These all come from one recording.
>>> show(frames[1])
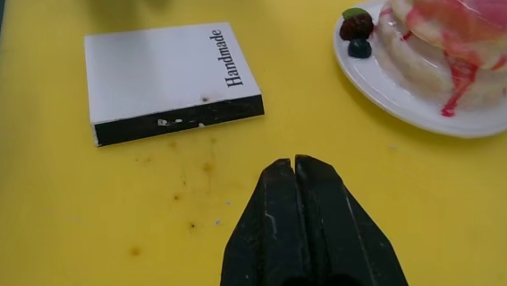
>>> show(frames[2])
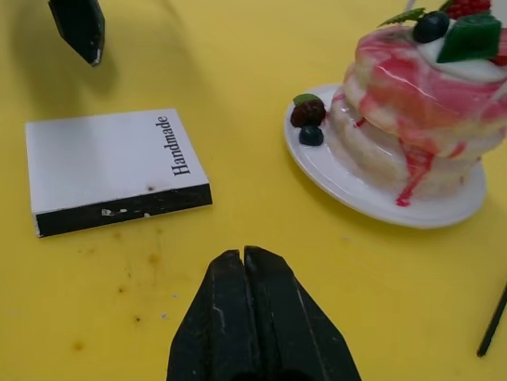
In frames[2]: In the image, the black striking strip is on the left.
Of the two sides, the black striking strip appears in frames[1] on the left.
